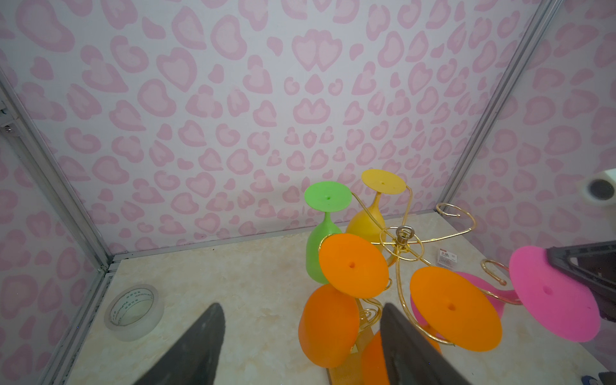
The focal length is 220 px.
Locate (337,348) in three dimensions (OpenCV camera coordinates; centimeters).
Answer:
(4.9, 18.9, 27.8)

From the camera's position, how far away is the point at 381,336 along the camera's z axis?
3.64 inches

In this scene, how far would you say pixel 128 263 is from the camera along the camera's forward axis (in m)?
0.60

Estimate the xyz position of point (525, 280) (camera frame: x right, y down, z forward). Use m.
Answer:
(0.206, 0.075, 0.197)

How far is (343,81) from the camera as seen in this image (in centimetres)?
55.1

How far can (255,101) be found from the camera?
1.715 ft

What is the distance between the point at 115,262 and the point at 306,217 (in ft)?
1.92

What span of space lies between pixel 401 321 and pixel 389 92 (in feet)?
2.10

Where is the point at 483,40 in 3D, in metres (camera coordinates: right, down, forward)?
(0.496, -0.383, 0.581)

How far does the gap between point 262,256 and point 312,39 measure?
549mm

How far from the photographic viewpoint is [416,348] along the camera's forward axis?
0.218ft

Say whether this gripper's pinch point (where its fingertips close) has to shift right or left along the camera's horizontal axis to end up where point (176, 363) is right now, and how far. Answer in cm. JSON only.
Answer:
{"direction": "left", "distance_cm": 3.5}

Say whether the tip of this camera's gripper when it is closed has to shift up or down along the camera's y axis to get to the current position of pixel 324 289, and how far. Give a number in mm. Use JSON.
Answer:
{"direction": "down", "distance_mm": 72}

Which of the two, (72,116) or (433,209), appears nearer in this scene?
(72,116)

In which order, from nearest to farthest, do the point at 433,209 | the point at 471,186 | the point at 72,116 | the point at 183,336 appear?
the point at 183,336
the point at 72,116
the point at 471,186
the point at 433,209

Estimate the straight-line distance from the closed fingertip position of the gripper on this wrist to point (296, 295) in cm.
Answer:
51.2

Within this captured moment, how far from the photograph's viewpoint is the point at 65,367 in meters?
0.43

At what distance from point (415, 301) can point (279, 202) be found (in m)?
0.53

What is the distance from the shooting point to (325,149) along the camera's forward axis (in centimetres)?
64.1

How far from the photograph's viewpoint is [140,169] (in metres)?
0.53

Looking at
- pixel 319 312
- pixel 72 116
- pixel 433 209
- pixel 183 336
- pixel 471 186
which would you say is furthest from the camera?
pixel 433 209

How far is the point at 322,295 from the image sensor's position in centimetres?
28.7

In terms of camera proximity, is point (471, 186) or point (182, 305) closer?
point (182, 305)

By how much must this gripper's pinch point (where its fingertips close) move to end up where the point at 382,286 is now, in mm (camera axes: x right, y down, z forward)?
(83, 37, 120)

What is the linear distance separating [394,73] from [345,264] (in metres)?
0.54

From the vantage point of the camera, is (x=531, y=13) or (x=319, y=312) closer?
(x=319, y=312)

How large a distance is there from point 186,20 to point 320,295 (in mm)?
519
